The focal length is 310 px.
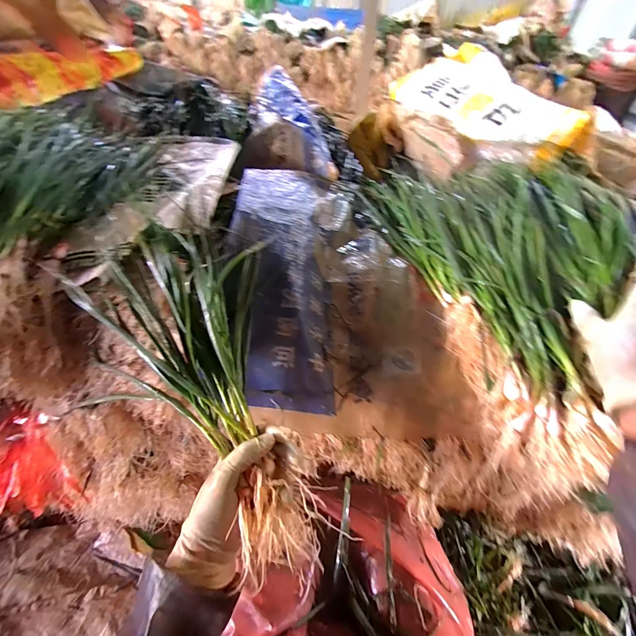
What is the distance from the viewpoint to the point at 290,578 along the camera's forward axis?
0.43 meters

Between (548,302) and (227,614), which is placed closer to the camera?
(227,614)

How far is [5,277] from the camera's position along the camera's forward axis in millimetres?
431

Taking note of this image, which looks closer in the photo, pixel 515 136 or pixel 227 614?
pixel 227 614

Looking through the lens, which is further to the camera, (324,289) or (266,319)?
(324,289)

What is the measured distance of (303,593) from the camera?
0.43 m

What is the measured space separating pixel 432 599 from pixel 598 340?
0.41 metres

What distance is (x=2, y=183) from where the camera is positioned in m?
0.49

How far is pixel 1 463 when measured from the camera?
630mm

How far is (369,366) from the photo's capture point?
0.48 m

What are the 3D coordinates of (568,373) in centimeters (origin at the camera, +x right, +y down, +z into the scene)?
(28.7, 6.4, 35.5)

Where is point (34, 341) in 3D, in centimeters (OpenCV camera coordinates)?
(-39.8, 3.3, 43.6)

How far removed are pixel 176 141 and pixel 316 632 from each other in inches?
40.41

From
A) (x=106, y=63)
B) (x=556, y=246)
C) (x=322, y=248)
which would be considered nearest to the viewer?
(x=556, y=246)

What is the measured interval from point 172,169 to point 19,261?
36.5 centimetres

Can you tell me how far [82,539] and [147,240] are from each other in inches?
31.69

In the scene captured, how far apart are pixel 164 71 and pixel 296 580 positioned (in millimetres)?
1514

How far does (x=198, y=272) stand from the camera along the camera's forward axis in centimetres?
41.8

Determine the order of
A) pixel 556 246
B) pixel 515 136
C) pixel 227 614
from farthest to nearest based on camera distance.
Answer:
pixel 515 136 > pixel 556 246 > pixel 227 614

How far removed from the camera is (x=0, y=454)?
2.073ft

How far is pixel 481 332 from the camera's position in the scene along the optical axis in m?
0.44

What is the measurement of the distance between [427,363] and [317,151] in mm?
629

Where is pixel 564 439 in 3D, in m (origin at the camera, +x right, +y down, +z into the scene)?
(0.283, 0.139, 0.354)
